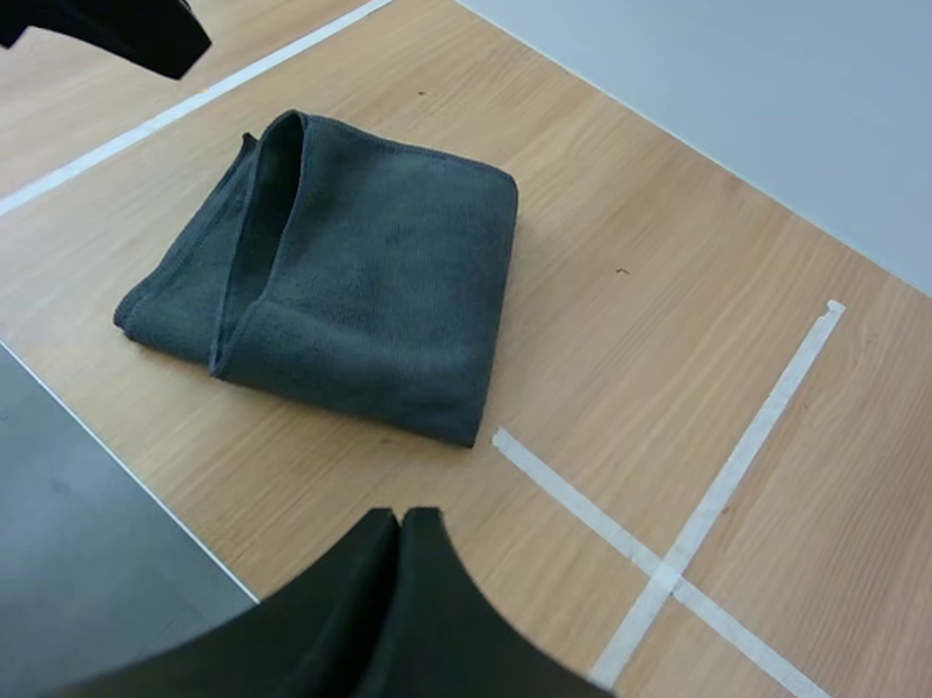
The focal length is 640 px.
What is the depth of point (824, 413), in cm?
39.7
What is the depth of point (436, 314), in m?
0.352
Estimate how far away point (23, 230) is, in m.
0.387
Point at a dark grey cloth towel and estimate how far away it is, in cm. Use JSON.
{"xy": [334, 278], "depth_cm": 35.5}
